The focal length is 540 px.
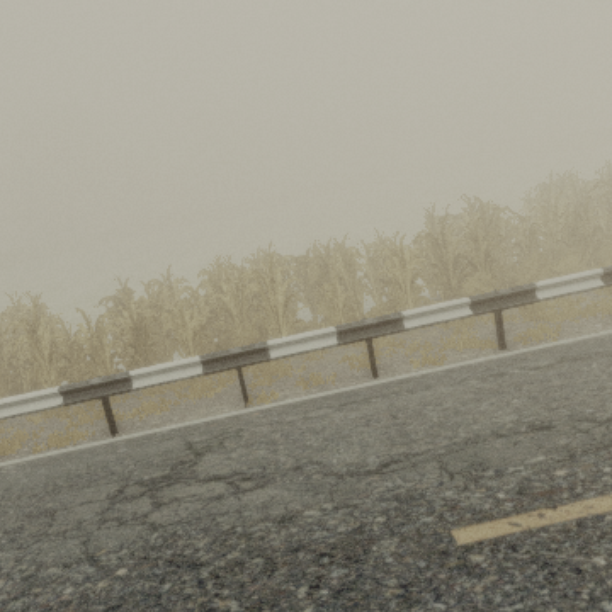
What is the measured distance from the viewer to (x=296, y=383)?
28.5ft

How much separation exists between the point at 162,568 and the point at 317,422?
276 centimetres

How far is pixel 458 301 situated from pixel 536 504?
3890 mm

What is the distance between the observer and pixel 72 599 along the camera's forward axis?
4.39 meters

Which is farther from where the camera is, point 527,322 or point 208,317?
point 208,317

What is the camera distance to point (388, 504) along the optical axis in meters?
4.91

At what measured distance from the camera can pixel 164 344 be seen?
38.0 feet

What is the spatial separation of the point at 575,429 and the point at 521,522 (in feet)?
5.32

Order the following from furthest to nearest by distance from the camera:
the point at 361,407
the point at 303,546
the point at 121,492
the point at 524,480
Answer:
1. the point at 361,407
2. the point at 121,492
3. the point at 524,480
4. the point at 303,546

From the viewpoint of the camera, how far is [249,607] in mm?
3997

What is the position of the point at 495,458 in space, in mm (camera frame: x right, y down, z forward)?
(1788, 1448, 5329)

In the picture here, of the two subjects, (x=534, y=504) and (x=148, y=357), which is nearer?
(x=534, y=504)

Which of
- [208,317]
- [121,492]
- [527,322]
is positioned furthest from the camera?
[208,317]

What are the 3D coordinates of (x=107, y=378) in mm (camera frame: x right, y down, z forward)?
(-2838, 1028, 7620)

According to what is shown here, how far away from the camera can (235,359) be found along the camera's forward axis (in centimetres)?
787

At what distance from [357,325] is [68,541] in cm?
454

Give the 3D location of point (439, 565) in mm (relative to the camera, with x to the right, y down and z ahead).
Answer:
(965, 1902, 4098)

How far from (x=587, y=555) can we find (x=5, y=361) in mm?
10945

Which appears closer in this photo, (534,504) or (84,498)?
(534,504)

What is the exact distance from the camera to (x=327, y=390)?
825cm
